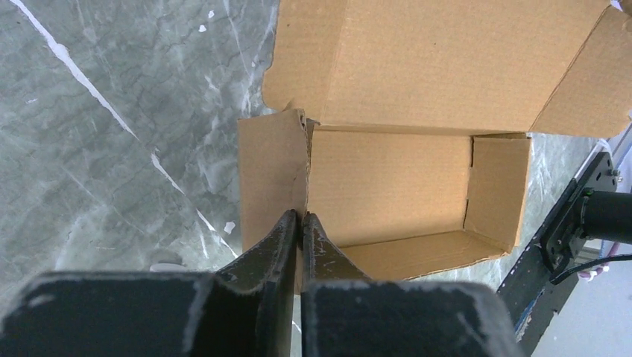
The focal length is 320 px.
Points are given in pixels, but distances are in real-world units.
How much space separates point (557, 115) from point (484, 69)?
0.255 ft

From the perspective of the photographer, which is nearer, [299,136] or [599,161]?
[299,136]

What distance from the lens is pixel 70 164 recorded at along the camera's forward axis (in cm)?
16.3

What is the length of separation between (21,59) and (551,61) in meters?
0.296

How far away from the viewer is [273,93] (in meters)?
0.173

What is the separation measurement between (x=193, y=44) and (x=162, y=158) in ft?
0.228

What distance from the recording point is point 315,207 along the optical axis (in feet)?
0.745

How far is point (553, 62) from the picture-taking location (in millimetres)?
203

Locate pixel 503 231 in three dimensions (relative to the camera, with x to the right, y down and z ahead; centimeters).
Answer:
(15.8, 4.3, 26.9)

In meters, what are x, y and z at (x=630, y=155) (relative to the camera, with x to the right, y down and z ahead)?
(0.502, -0.041, 0.508)

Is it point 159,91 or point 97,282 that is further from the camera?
point 159,91

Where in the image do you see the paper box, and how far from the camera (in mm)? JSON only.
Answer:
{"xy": [387, 178], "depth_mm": 252}

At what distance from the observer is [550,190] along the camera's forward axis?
15.66 inches

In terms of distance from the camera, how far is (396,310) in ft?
0.104

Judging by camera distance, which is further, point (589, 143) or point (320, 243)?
point (589, 143)

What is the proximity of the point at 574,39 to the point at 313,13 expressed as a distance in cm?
16.8

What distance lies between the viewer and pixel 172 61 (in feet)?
0.603

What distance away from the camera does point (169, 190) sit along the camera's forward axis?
0.187 metres
